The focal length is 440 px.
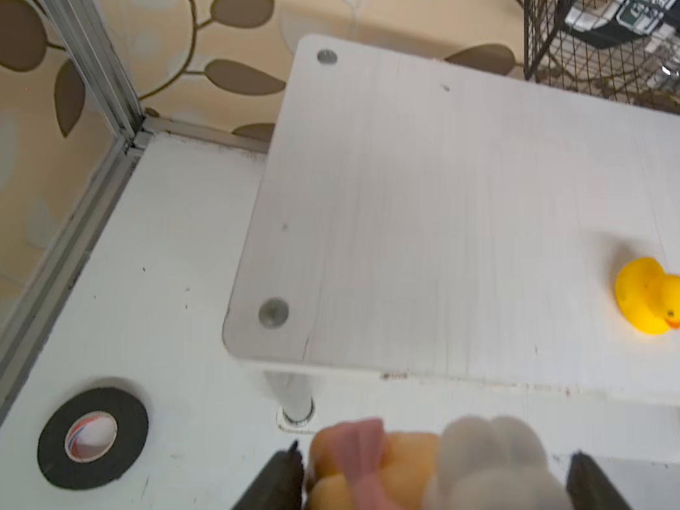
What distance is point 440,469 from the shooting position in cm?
7.7

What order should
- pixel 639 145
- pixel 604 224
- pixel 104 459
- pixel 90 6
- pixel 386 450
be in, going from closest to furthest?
1. pixel 386 450
2. pixel 604 224
3. pixel 639 145
4. pixel 104 459
5. pixel 90 6

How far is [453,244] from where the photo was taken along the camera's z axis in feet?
0.74

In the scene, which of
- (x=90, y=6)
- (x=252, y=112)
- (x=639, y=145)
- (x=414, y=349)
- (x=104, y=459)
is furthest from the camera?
(x=252, y=112)

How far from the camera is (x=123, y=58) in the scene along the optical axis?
63.7 centimetres

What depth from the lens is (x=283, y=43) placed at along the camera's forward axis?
54.7 cm

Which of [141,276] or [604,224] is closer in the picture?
[604,224]

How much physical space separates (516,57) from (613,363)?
1.292ft

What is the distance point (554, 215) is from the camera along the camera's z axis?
9.26 inches

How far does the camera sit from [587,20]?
316 millimetres

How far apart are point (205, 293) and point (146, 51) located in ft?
0.99

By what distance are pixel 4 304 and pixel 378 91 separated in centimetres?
54.1

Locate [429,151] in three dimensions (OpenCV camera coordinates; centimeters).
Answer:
(5.4, -5.8, 25.1)

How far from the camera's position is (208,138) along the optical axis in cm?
69.1

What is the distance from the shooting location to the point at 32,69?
56.1cm

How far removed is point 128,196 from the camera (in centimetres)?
64.4

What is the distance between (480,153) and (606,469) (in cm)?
45.9

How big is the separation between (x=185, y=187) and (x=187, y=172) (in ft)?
0.08

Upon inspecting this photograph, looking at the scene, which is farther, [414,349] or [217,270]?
[217,270]

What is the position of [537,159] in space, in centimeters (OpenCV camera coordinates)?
(12.5, -5.7, 25.2)

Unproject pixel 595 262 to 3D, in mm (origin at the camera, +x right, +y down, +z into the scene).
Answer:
(145, 4, 223)

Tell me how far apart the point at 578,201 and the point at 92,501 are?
0.52 metres
